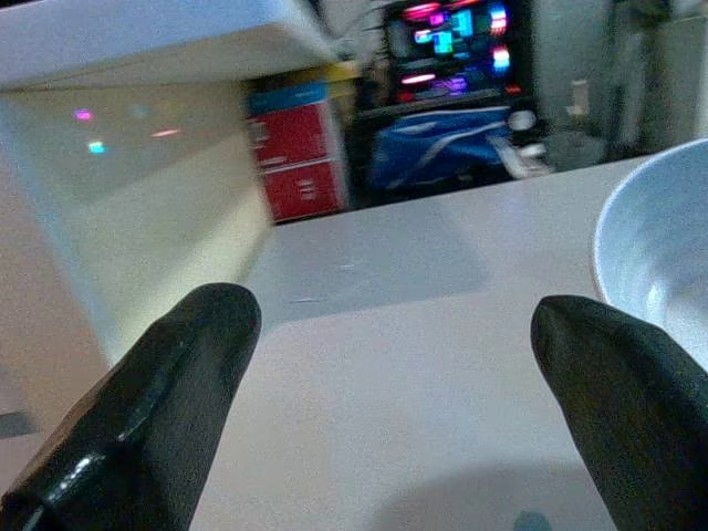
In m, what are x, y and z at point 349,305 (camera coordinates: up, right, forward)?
(-0.043, -0.010, 0.485)

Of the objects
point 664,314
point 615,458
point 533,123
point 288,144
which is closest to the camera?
point 615,458

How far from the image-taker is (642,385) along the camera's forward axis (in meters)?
0.067

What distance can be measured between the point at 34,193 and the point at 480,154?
2.436 feet

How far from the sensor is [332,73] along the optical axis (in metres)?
0.941

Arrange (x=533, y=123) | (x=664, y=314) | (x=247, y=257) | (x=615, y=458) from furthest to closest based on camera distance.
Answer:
1. (x=533, y=123)
2. (x=247, y=257)
3. (x=664, y=314)
4. (x=615, y=458)

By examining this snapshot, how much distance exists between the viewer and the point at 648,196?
20.8cm

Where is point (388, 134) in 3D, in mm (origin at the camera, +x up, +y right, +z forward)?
(264, 60, 898)

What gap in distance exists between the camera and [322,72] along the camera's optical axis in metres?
0.921

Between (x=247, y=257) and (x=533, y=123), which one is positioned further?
(x=533, y=123)

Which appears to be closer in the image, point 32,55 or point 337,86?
point 32,55

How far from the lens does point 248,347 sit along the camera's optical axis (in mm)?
98

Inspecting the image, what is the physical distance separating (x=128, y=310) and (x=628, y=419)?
0.367 meters

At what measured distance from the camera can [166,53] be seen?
0.948 ft

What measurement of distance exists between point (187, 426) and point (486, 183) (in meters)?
0.854

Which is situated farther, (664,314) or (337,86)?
(337,86)

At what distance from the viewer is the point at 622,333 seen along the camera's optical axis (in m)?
0.075

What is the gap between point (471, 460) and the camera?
267mm

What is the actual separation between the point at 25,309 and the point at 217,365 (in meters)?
0.285

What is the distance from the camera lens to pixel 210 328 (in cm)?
7.9

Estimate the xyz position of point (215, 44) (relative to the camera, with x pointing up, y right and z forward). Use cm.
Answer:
(14.9, -9.6, 30.0)

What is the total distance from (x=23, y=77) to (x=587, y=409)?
34.0 cm
